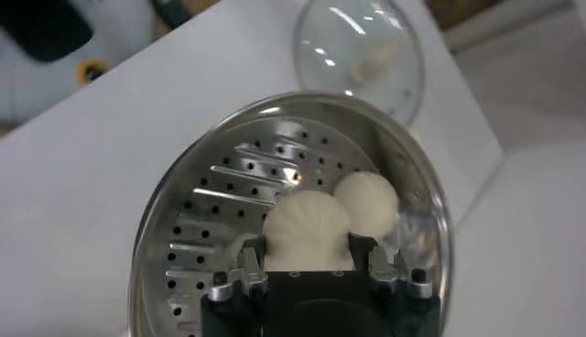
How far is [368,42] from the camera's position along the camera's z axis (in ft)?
1.822

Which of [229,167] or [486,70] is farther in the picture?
[486,70]

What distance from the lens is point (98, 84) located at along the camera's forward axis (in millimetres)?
368

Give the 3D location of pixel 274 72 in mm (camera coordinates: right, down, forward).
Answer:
(-33, -159, 472)

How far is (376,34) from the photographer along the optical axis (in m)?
0.564

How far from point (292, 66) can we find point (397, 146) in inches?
10.16

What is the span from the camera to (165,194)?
0.765ft

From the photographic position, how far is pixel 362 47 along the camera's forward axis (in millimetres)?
547

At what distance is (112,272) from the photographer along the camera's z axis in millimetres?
362

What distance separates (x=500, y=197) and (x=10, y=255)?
2.662 feet

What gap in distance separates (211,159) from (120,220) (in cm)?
18.4

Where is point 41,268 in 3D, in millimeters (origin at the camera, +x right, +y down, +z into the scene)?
(-284, 106, 334)

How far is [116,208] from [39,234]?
79mm

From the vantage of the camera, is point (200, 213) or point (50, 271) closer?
point (200, 213)

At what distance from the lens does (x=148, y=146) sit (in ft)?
1.275

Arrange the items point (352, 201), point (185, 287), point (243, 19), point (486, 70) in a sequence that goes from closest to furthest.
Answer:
point (185, 287), point (352, 201), point (243, 19), point (486, 70)

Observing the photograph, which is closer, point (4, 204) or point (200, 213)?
point (200, 213)

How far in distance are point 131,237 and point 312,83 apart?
35.0cm

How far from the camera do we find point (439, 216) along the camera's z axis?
315 millimetres

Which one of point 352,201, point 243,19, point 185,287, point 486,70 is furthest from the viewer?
point 486,70

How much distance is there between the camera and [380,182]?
31.8 centimetres

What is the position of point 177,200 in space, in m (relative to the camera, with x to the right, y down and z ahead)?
(-0.101, 0.022, 0.256)

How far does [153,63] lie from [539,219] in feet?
2.266
